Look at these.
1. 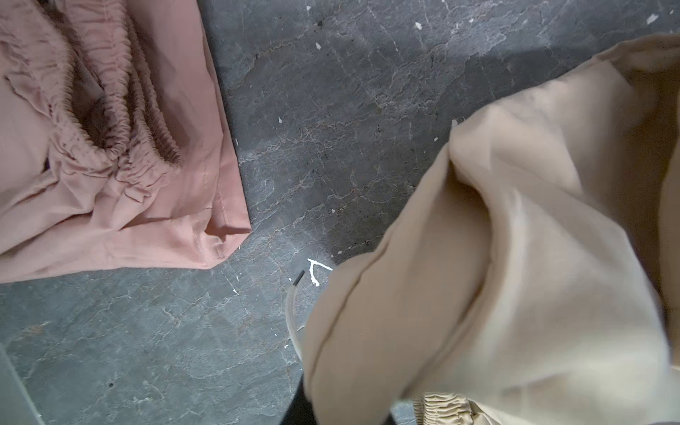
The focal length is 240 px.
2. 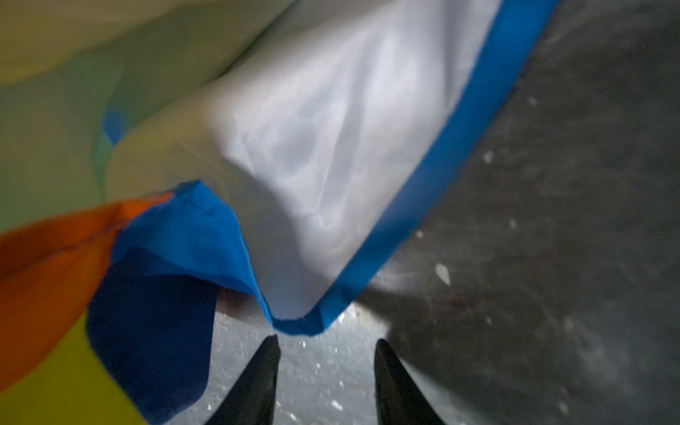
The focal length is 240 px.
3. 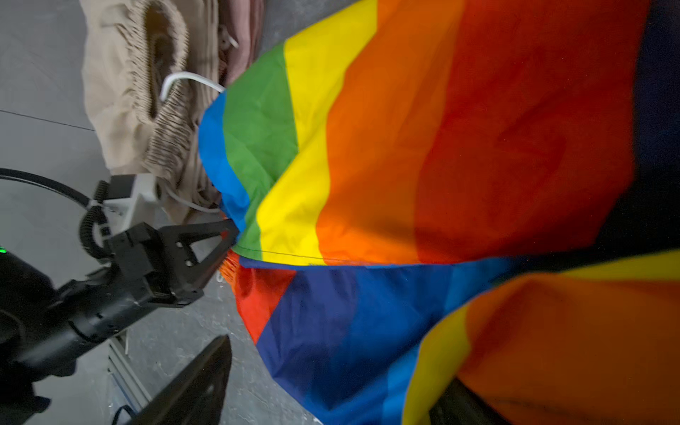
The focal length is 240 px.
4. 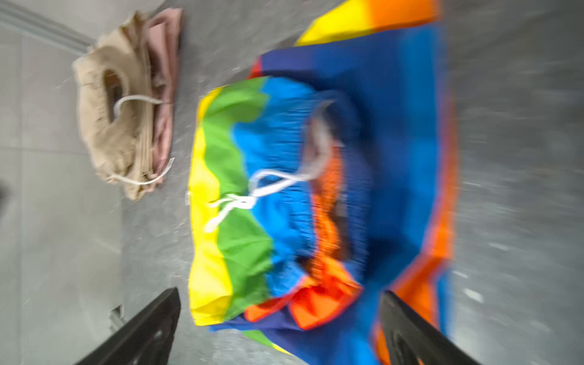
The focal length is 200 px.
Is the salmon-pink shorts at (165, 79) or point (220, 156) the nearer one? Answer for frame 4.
Point (220, 156).

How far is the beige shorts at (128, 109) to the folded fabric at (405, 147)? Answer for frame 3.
31.2 centimeters.

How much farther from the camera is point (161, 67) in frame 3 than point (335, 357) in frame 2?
12.8 centimeters.

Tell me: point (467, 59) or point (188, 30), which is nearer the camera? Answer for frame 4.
Point (467, 59).

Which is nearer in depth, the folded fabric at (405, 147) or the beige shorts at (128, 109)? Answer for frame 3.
The folded fabric.

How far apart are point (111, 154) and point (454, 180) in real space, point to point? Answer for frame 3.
38.2 centimeters.

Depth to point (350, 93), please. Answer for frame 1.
18.0 centimeters.

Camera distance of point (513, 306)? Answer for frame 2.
7.4 centimeters.

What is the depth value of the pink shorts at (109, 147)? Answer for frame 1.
14.9 centimeters.

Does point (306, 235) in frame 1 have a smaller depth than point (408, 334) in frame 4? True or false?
False.

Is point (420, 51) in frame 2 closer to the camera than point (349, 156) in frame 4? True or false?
True.

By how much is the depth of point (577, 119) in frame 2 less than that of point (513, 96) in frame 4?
7.9 centimeters.

